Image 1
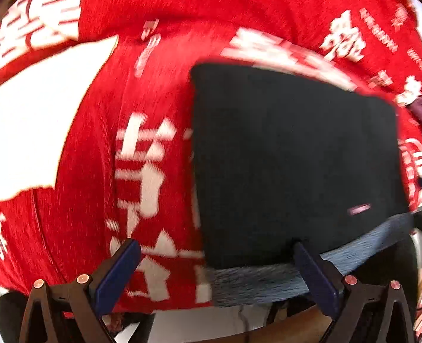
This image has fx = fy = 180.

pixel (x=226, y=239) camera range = 0.114m
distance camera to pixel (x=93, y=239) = 0.141m
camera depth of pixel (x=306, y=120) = 0.139m
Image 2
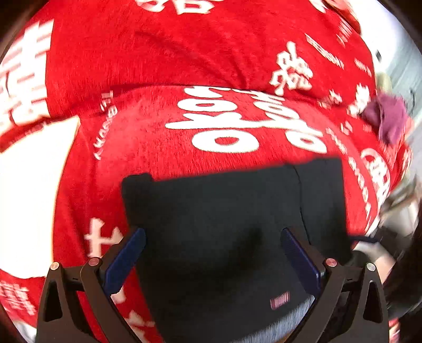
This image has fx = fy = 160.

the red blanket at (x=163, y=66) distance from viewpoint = 0.309m
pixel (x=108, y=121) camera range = 0.334m
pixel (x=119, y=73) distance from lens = 0.280m
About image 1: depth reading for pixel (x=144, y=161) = 0.172m
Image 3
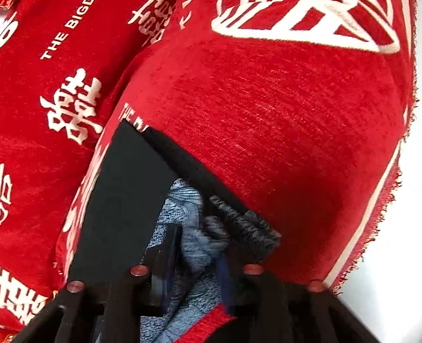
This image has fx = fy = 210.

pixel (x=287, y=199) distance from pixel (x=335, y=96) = 0.081m
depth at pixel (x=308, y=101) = 0.131m
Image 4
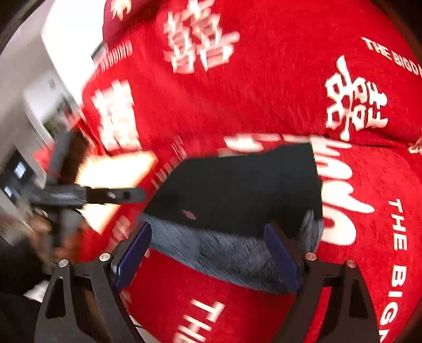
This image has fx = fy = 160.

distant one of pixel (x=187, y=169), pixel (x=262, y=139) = pixel (x=262, y=139)
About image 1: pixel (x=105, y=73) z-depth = 0.238m
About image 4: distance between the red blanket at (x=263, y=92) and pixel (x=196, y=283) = 0.396m
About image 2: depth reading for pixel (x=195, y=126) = 0.297m
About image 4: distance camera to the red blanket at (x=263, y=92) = 0.320m
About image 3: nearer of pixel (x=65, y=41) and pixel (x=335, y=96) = pixel (x=335, y=96)
